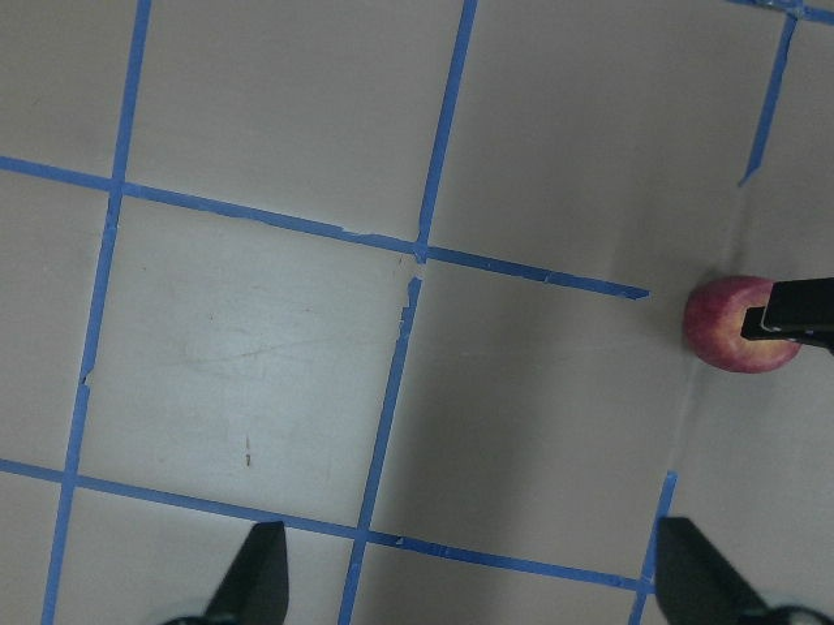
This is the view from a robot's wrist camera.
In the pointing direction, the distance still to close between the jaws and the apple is twenty-eight centimetres.
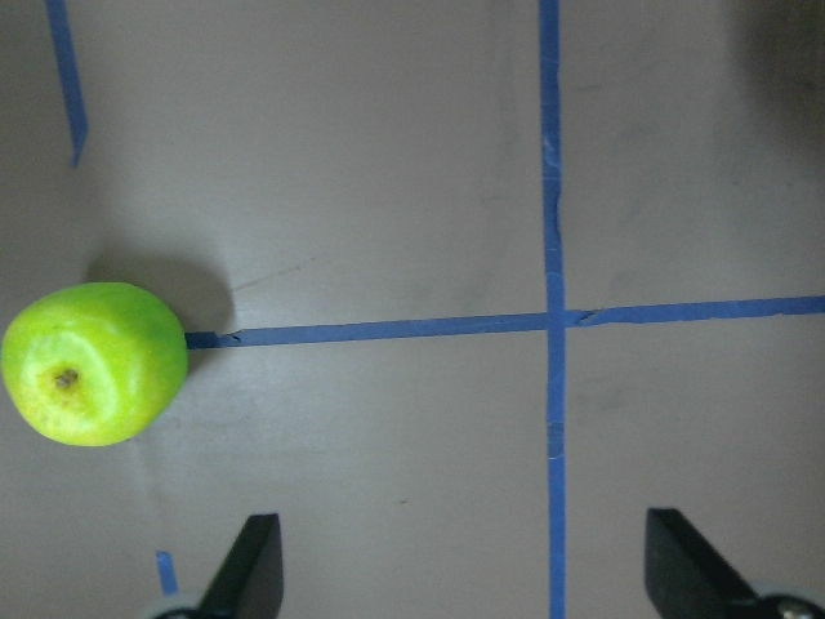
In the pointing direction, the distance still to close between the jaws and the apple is twelve centimetres.
